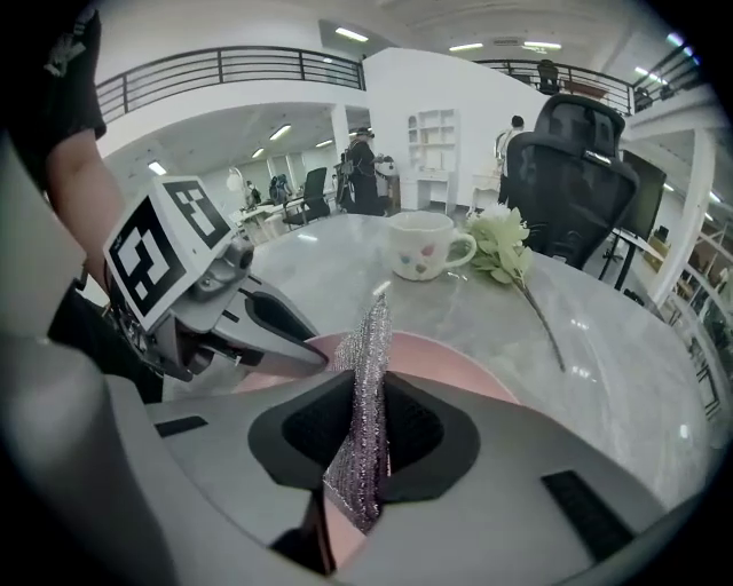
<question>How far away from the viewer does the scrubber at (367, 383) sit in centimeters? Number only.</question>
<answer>9.4</answer>
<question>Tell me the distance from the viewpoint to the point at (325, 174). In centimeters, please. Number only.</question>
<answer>204.8</answer>
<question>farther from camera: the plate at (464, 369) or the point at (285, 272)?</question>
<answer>point at (285, 272)</answer>
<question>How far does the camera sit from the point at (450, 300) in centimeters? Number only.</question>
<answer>23.1</answer>
